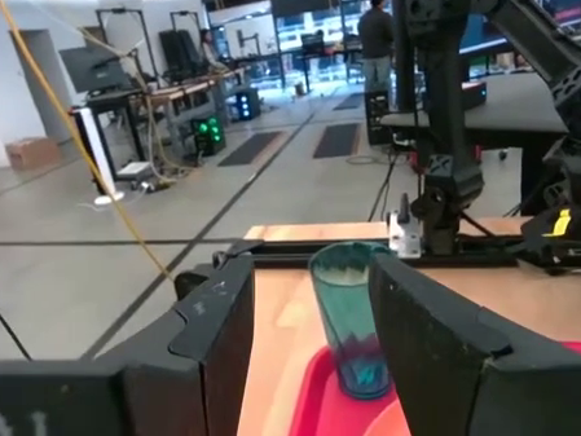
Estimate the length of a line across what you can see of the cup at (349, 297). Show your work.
Actual span ≈ 16.8 cm
Edge pixels: (349, 395), (350, 242)
Apparent span = sqrt((350 - 349)^2 + (395 - 242)^2) = 153 px
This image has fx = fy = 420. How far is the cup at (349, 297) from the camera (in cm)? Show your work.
Depth = focal length * actual span / apparent span = 420 * 16.8 / 153 = 46.1 cm
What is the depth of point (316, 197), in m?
3.453
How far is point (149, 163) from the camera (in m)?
4.767
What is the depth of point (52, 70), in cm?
555.8
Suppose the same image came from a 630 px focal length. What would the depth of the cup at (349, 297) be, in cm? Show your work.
Depth = focal length * actual span / apparent span = 630 * 16.8 / 153 = 69.2 cm
